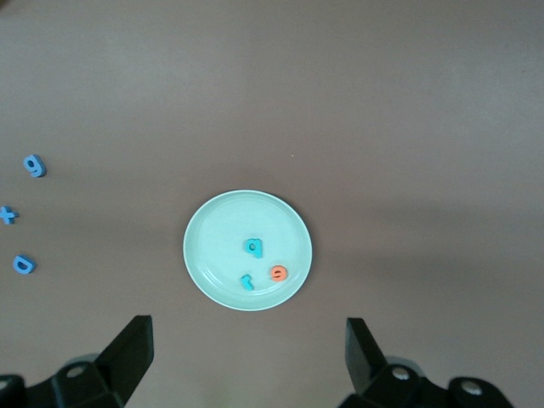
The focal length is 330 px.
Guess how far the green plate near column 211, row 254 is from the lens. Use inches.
21
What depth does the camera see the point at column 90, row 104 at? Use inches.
19
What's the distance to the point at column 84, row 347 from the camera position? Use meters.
0.60
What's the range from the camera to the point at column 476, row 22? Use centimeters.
43
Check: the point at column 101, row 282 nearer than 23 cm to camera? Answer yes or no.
No.
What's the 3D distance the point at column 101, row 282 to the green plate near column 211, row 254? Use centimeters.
21
